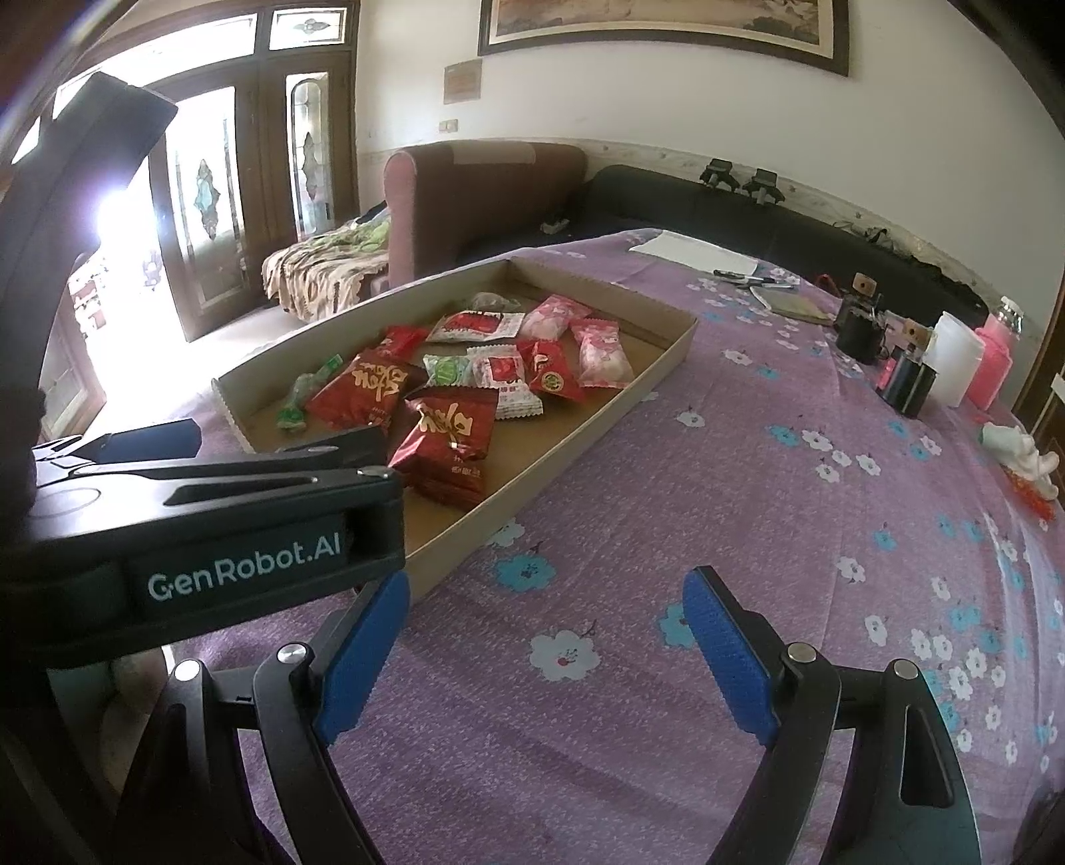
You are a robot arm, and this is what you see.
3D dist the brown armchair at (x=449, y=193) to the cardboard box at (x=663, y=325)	124.7 centimeters
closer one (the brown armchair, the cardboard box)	the cardboard box
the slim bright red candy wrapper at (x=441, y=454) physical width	4.1 centimeters
